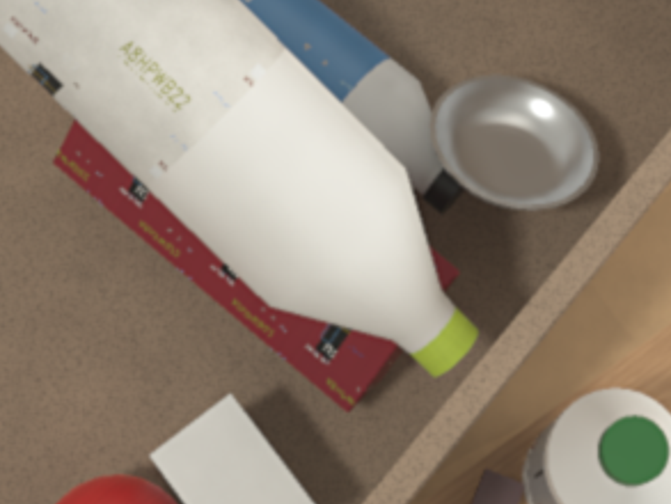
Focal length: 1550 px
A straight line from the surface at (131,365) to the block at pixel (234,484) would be 11.1 cm long.
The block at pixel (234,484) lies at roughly 74.9 cm from the camera.
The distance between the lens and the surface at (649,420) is 68.3 cm.
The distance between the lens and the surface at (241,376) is 82.6 cm.
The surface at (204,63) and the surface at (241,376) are 22.6 cm apart.
